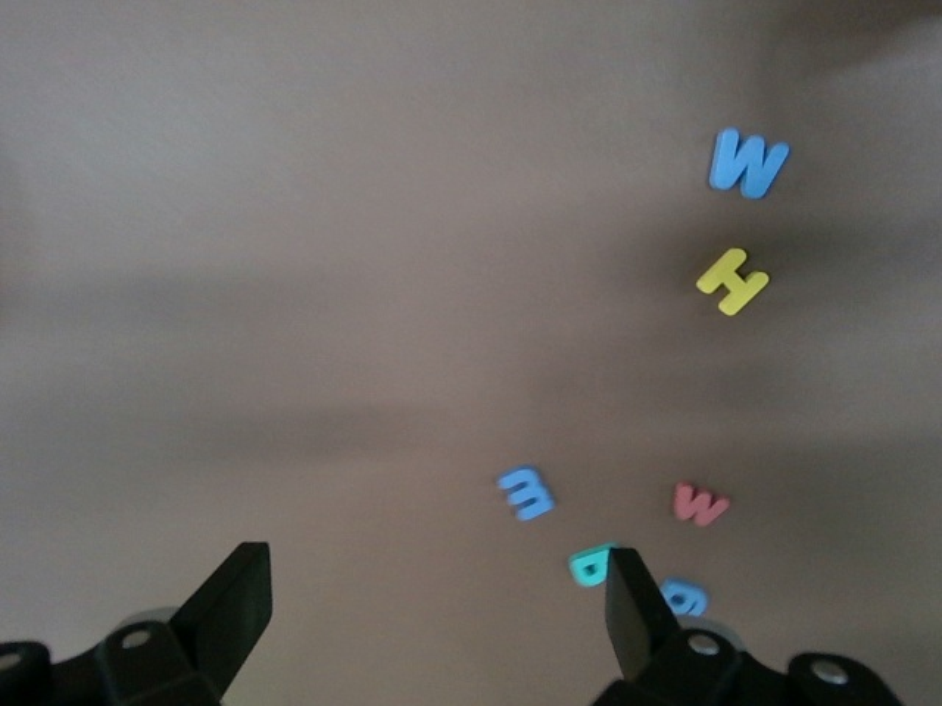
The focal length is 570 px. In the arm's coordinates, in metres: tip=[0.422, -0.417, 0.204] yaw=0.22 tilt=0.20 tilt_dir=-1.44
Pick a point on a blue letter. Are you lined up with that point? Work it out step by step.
Blue letter: at (733, 161)
Spot straight below the gripper: (464, 366)
Error right in the picture ≈ 0.154 m
Error up in the picture ≈ 0.121 m
Picture right, in the arm's axes = (cos(yaw), sin(yaw)) = (cos(0.22), sin(0.22)) = (0.976, 0.218)
Picture up, in the arm's axes = (-sin(yaw), cos(yaw)) = (-0.218, 0.976)
Move = error right × picture right + error up × picture up = 0.154 × (0.976, 0.218) + 0.121 × (-0.218, 0.976) = (0.124, 0.152) m
Goal = tip + move = (0.422, -0.417) + (0.124, 0.152) = (0.546, -0.265) m
Length of the move = √(0.124² + 0.152²) = 0.196 m
Lined up (within 0.02 m)? 0.196 ≥ 0.02, so no
